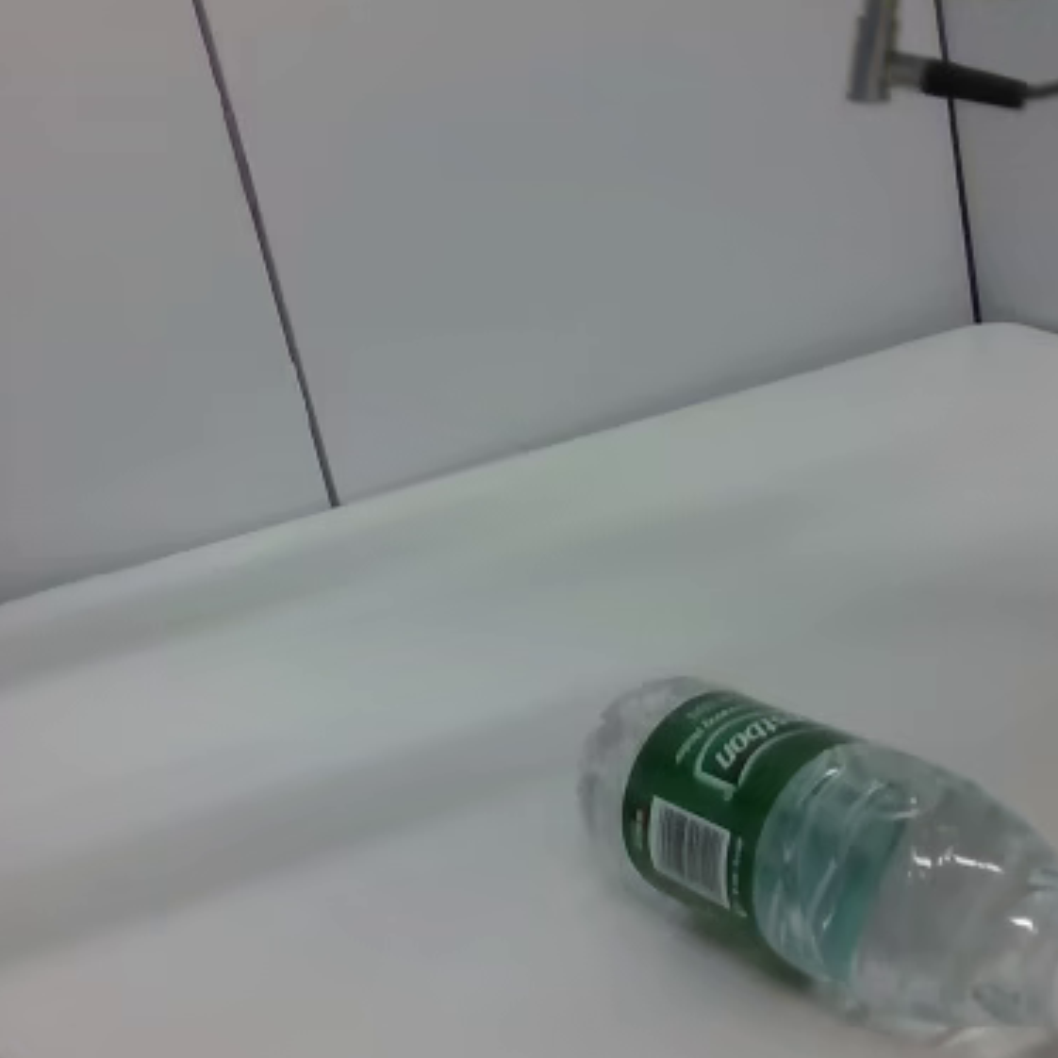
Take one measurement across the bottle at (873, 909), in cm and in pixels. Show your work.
Actual span ≈ 6.0 cm
Edge pixels: (825, 988), (957, 777)
Span in the image = sqrt((957 - 825)^2 + (988 - 777)^2) = 249 px
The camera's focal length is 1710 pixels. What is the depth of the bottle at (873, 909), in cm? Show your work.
Distance = focal length * actual span / span in the image = 1710 * 6.0 / 249 = 41.2 cm
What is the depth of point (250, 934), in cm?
52.6
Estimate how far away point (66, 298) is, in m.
0.852
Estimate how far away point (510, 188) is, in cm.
91.2
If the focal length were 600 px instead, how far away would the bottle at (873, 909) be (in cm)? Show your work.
Distance = focal length * actual span / span in the image = 600 * 6.0 / 249 = 14.5 cm
